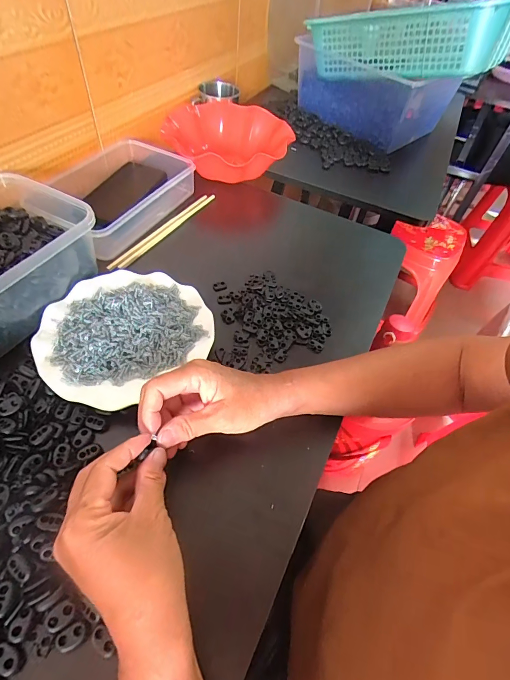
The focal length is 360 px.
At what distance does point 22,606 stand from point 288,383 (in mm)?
257

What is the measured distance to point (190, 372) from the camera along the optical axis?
29.7cm

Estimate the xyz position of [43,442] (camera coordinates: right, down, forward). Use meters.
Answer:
(-0.191, 0.092, 0.322)

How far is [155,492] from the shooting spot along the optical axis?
0.854 ft

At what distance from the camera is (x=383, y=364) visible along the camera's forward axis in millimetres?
358

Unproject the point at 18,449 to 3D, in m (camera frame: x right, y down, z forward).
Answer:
(-0.204, 0.094, 0.308)

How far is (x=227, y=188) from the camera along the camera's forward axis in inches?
26.04

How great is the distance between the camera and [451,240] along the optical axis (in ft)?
3.83

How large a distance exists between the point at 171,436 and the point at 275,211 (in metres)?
0.48

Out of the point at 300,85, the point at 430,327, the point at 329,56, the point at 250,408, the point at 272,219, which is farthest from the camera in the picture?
the point at 430,327

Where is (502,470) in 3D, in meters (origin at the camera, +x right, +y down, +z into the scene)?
(0.171, 0.090, 0.246)

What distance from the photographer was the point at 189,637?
8.40 inches

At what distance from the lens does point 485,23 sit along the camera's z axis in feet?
1.72

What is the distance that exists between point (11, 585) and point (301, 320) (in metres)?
0.36

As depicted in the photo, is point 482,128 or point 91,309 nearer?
point 91,309

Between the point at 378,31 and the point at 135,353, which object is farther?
the point at 378,31

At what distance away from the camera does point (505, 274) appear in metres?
1.59

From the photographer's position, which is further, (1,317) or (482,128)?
(482,128)

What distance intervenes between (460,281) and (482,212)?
0.41 metres

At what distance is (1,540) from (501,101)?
5.511 ft

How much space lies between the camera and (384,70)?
2.325ft

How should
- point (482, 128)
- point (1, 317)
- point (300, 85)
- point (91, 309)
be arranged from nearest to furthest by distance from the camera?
point (1, 317), point (91, 309), point (300, 85), point (482, 128)

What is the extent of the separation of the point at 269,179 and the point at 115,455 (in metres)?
0.62
